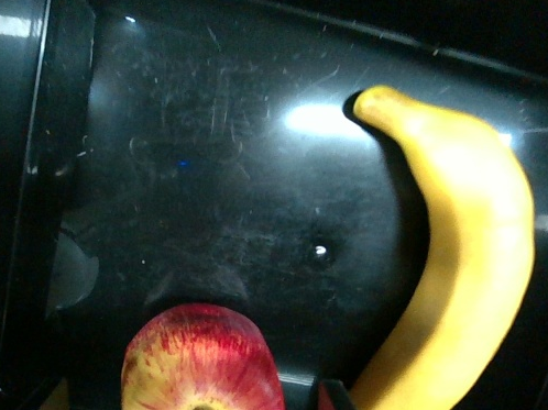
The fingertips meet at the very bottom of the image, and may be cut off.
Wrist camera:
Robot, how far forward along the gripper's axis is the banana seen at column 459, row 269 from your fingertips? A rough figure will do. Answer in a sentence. Only counting the approach direction, the banana seen at column 459, row 269 is forward of the fingertip plane by 1 in.
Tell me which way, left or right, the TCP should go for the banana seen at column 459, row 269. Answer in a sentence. The side of the gripper that the banana seen at column 459, row 269 is on is the right.
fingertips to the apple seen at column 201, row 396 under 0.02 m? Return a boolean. true
